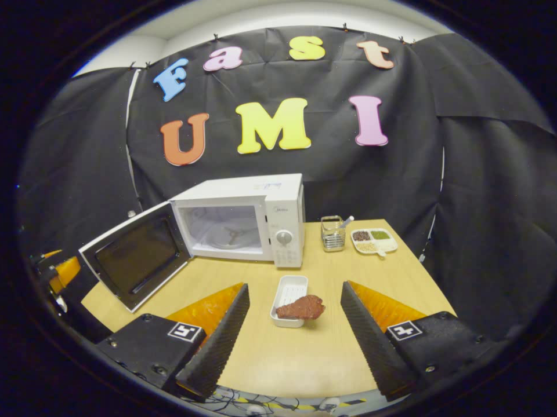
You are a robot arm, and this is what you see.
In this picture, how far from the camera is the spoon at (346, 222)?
56.4 cm
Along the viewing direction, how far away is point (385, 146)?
75.6 cm
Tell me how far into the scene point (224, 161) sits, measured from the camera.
90.5 cm
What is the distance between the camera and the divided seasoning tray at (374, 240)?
61.9 cm
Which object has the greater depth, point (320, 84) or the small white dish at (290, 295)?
point (320, 84)
